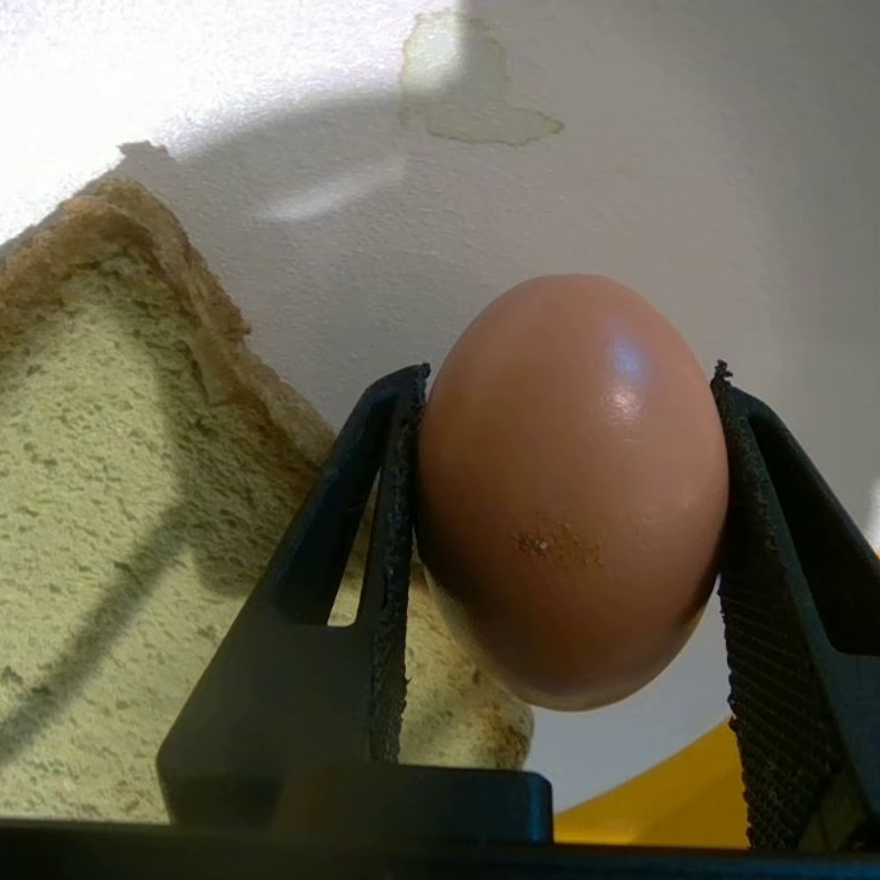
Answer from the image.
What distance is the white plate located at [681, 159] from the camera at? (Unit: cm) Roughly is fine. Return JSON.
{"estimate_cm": 11}
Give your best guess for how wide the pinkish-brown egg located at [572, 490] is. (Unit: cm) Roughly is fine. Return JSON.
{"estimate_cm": 4}
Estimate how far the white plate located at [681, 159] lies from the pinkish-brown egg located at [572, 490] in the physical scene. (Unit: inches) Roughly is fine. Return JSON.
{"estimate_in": 2}
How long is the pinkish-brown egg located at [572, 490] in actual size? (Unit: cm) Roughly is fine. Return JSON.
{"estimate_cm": 6}
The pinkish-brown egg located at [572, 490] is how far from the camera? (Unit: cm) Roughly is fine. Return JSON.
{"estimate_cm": 9}
